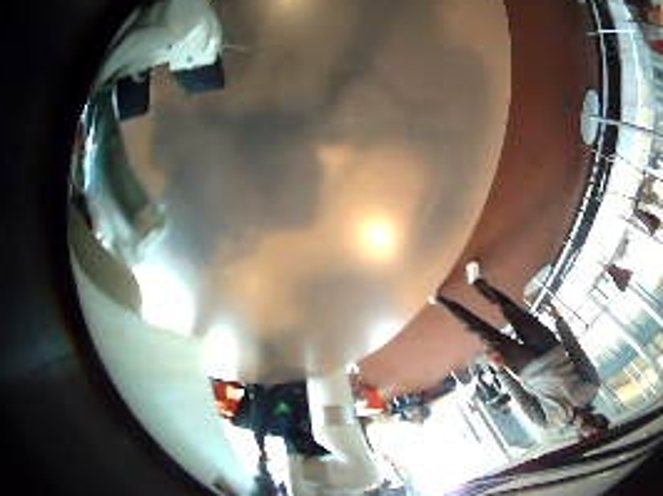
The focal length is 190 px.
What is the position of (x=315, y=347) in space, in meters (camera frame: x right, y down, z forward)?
(-0.029, 0.134, 0.255)

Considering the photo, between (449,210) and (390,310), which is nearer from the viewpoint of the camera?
(449,210)

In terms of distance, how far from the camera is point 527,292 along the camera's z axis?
1.77m

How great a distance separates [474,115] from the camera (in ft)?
0.28

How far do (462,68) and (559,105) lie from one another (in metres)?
1.81

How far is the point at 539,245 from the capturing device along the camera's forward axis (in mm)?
1230

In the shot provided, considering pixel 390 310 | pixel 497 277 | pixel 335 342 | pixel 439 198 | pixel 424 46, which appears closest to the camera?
pixel 424 46

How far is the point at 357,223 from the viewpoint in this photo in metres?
0.14

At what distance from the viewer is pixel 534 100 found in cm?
44.7

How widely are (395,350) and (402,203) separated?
221.7 centimetres

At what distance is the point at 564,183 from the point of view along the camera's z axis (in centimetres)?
77.0

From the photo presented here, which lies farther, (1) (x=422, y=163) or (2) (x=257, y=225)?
(2) (x=257, y=225)

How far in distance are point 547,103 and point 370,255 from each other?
1694 millimetres

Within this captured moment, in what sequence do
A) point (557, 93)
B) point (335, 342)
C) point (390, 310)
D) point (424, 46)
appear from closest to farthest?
point (424, 46) → point (390, 310) → point (335, 342) → point (557, 93)

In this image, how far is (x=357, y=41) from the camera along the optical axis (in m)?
0.07

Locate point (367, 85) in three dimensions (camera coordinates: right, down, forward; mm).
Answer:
(14, -95, 85)

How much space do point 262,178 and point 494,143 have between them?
17.9cm

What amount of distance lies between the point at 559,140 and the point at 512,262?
1.33 m

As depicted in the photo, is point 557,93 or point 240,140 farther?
point 557,93

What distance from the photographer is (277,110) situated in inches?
3.84

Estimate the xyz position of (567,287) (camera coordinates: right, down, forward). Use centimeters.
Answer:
(326.5, 88.9, 130.7)

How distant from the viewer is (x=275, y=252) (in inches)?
6.25

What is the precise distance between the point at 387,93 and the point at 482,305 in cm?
249.0
